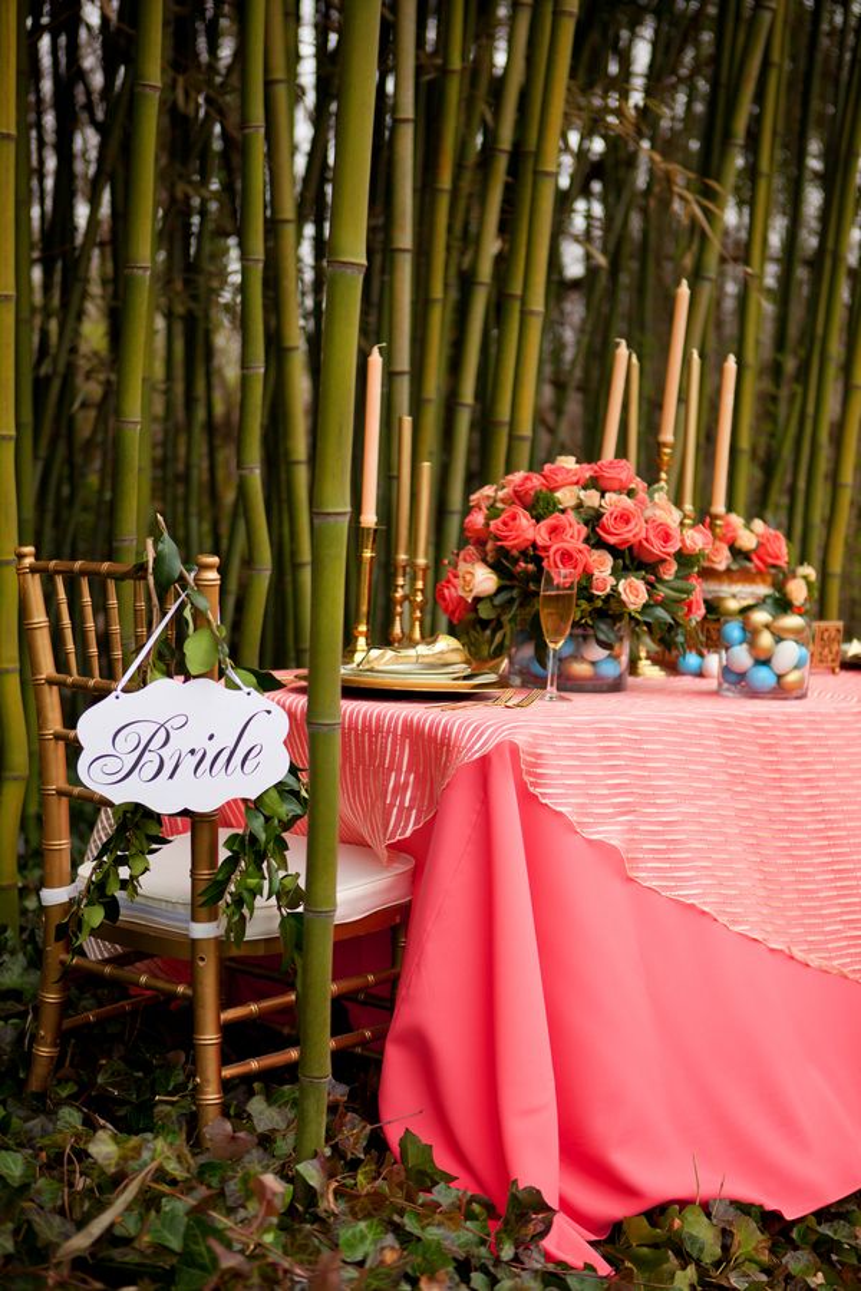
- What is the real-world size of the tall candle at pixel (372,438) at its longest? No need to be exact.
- Measured end to end, the tall candle at pixel (372,438) is approximately 1 ft.
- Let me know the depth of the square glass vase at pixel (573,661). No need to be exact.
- The square glass vase at pixel (573,661) lies at roughly 11 ft from the camera.
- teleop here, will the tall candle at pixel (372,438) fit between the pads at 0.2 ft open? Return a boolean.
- True
